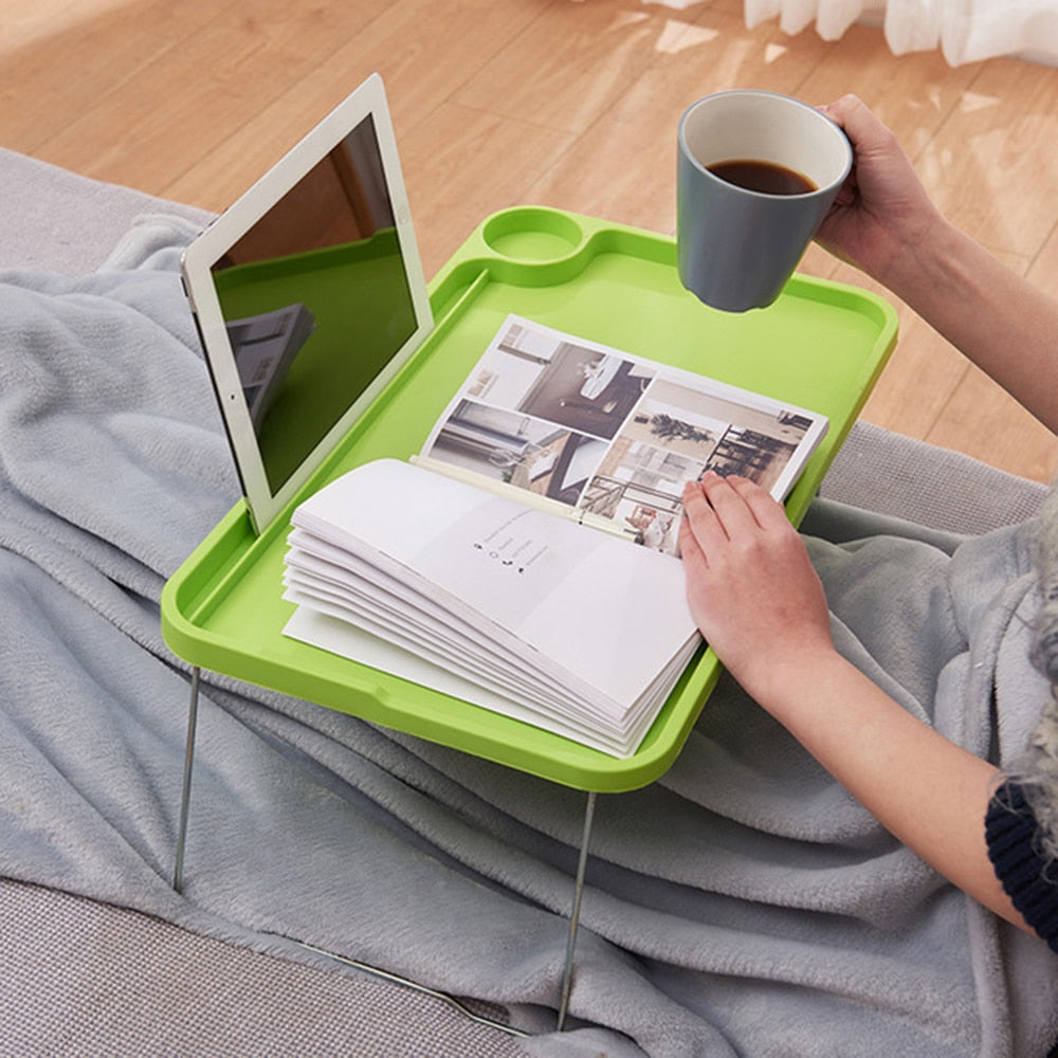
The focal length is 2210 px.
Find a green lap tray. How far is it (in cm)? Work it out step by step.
Location: (469, 313)
Opposite edges: (241, 678), (802, 276)
Size in pixels = √((802 − 241)² + (678 − 276)²) = 690 px
Real size ≈ 40.1 cm
Depth = focal length × real size ÷ size in pixels = 2210 × 40.1 ÷ 690 = 128.4 cm
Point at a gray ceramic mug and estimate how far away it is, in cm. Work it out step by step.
Location: (742, 216)
Opposite edges: (718, 307), (780, 95)
Size in pixels = √((780 − 718)² + (307 − 95)²) = 221 px
Real size ≈ 11.3 cm
Depth = focal length × real size ÷ size in pixels = 2210 × 11.3 ÷ 221 = 113.0 cm
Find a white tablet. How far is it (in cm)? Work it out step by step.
Location: (309, 296)
Opposite edges: (255, 528), (376, 74)
Size in pixels = √((376 − 255)² + (528 − 74)²) = 470 px
Real size ≈ 25.1 cm
Depth = focal length × real size ÷ size in pixels = 2210 × 25.1 ÷ 470 = 118.0 cm
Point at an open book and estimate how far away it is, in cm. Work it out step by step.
Location: (539, 536)
Opposite edges: (318, 646), (788, 405)
Size in pixels = √((788 − 318)² + (646 − 405)²) = 528 px
Real size ≈ 26.9 cm
Depth = focal length × real size ÷ size in pixels = 2210 × 26.9 ÷ 528 = 112.6 cm
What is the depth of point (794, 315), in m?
1.338
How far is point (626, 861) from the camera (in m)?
1.176
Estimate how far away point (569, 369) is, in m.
1.256
